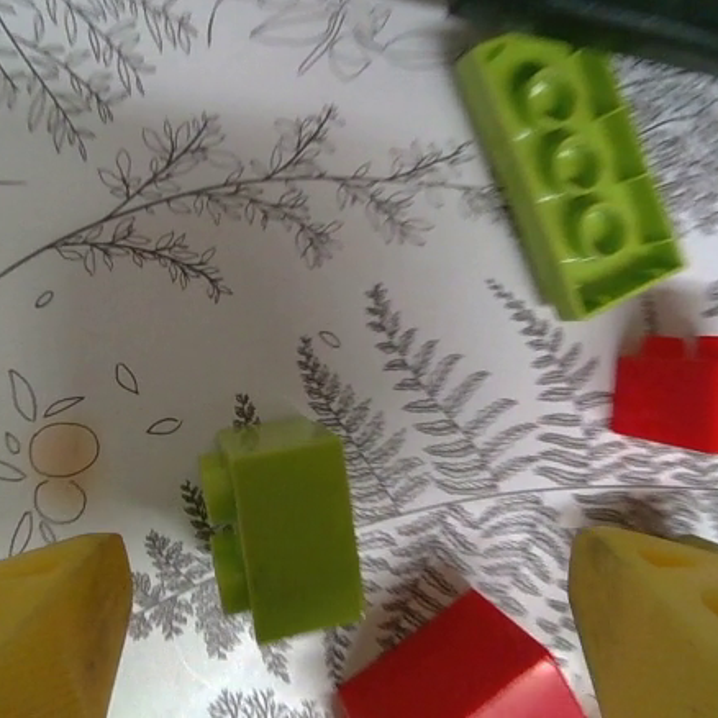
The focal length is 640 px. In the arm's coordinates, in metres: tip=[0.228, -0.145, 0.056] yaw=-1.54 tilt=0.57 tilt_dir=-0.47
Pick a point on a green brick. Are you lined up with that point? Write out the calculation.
Green brick: pixel (279, 530)
Going straight down, the gripper lands at: (329, 537)
Offset right in the image ~ -0.008 m
Offset up in the image ~ 0.002 m
Image right, in the arm's axes = (cos(yaw), sin(yaw)) = (cos(-1.54), sin(-1.54)) = (0.031, -1.000)
Image up, in the arm's axes = (-sin(yaw), cos(yaw)) = (1.000, 0.031)
Move = offset right * image right + offset up * image up = -0.008 * (0.031, -1.000) + 0.002 * (1.000, 0.031) = (0.002, 0.008) m
Goal = tip + move = (0.228, -0.145) + (0.002, 0.008) = (0.230, -0.137) m
Length of the move = sqrt(0.002**2 + 0.008**2) = 0.008 m
Lined up (within 0.02 m)? 0.008 < 0.02, so yes
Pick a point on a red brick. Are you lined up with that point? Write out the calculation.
Red brick: pixel (456, 669)
Going straight down, the gripper lands at: (329, 537)
Offset right in the image ~ 0.029 m
Offset up in the image ~ -0.032 m
Image right, in the arm's axes = (cos(yaw), sin(yaw)) = (cos(-1.54), sin(-1.54)) = (0.031, -1.000)
Image up, in the arm's axes = (-sin(yaw), cos(yaw)) = (1.000, 0.031)
Move = offset right * image right + offset up * image up = 0.029 * (0.031, -1.000) + (-0.032) * (1.000, 0.031) = (-0.031, -0.030) m
Goal = tip + move = (0.228, -0.145) + (-0.031, -0.030) = (0.197, -0.175) m
Length of the move = sqrt((-0.031)**2 + (-0.030)**2) = 0.043 m
Lined up (within 0.02 m)? 0.043 >= 0.02, so no
